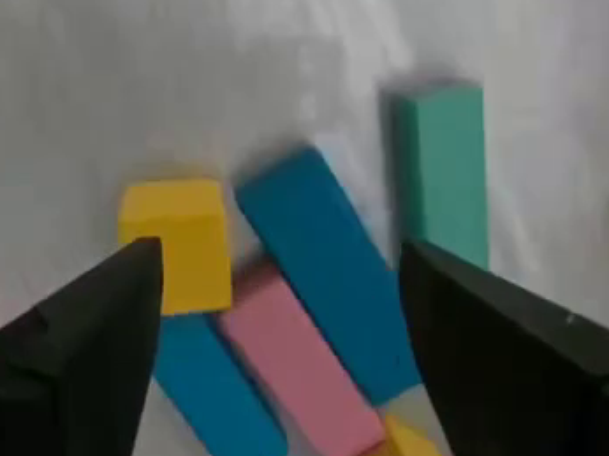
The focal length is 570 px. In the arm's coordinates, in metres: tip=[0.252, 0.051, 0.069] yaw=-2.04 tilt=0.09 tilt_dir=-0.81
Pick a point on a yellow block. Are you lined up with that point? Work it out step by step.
Yellow block: at (173, 212)
Where the gripper would land: (256, 153)
Offset right in the picture ~ -0.025 m
Offset up in the picture ~ -0.010 m
Picture right, in the arm's axes = (cos(yaw), sin(yaw)) = (cos(-2.04), sin(-2.04)) = (-0.452, -0.892)
Picture up, in the arm's axes = (-sin(yaw), cos(yaw)) = (0.892, -0.452)
Move = offset right * picture right + offset up * picture up = -0.025 * (-0.452, -0.892) + (-0.010) * (0.892, -0.452) = (0.002, 0.027) m
Goal = tip + move = (0.252, 0.051) + (0.002, 0.027) = (0.254, 0.078) m
Distance to move = sqrt(0.002**2 + 0.027**2) = 0.027 m
Lined up (within 0.02 m)? 0.027 >= 0.02, so no
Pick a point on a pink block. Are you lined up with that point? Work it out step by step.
Pink block: at (268, 326)
Where the gripper would land: (256, 153)
Offset right in the picture ~ 0.004 m
Offset up in the picture ~ -0.055 m
Picture right, in the arm's axes = (cos(yaw), sin(yaw)) = (cos(-2.04), sin(-2.04)) = (-0.452, -0.892)
Picture up, in the arm's axes = (-sin(yaw), cos(yaw)) = (0.892, -0.452)
Move = offset right * picture right + offset up * picture up = 0.004 * (-0.452, -0.892) + (-0.055) * (0.892, -0.452) = (-0.051, 0.021) m
Goal = tip + move = (0.252, 0.051) + (-0.051, 0.021) = (0.201, 0.072) m
Distance to move = sqrt((-0.051)**2 + 0.021**2) = 0.055 m
Lined up (within 0.02 m)? 0.055 >= 0.02, so no
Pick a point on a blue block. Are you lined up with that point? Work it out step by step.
Blue block: at (294, 203)
Where the gripper would land: (256, 153)
Offset right in the picture ~ 0.012 m
Offset up in the picture ~ -0.013 m
Picture right, in the arm's axes = (cos(yaw), sin(yaw)) = (cos(-2.04), sin(-2.04)) = (-0.452, -0.892)
Picture up, in the arm's axes = (-sin(yaw), cos(yaw)) = (0.892, -0.452)
Move = offset right * picture right + offset up * picture up = 0.012 * (-0.452, -0.892) + (-0.013) * (0.892, -0.452) = (-0.017, -0.005) m
Goal = tip + move = (0.252, 0.051) + (-0.017, -0.005) = (0.235, 0.046) m
Distance to move = sqrt((-0.017)**2 + (-0.005)**2) = 0.018 m
Lined up (within 0.02 m)? 0.018 < 0.02, so yes
